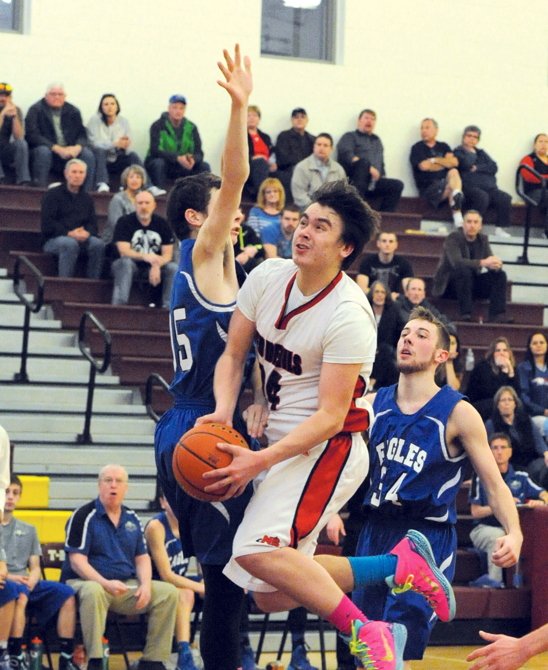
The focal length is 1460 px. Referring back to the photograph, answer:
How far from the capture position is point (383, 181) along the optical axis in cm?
1628

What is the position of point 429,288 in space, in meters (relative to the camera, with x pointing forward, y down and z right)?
(14.95, -0.47, 1.59)

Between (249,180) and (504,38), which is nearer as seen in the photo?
(249,180)

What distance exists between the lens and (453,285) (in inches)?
579

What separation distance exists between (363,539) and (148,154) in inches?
388

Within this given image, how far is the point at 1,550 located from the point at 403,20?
1024 centimetres

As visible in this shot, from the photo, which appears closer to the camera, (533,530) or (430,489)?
(430,489)

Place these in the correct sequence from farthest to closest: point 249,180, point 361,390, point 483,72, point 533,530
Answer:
point 483,72 > point 249,180 > point 533,530 > point 361,390

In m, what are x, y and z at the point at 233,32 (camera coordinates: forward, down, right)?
(16.58, -3.41, -0.46)

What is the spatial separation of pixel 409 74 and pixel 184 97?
3.09 meters

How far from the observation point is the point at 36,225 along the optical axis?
14169mm

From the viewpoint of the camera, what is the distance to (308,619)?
1109cm

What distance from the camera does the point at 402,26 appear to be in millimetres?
17587

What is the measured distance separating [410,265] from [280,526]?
9.54 metres

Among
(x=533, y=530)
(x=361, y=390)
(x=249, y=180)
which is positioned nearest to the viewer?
(x=361, y=390)

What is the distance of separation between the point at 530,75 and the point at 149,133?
213 inches

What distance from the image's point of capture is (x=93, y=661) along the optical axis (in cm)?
927

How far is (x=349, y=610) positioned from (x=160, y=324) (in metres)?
8.73

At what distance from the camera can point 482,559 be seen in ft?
38.1

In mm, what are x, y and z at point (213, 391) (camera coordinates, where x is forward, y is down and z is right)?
(5151, 198, -215)

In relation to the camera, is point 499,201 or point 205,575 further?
point 499,201

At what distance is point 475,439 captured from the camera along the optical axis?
567 cm

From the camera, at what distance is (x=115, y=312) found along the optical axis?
13.3 meters
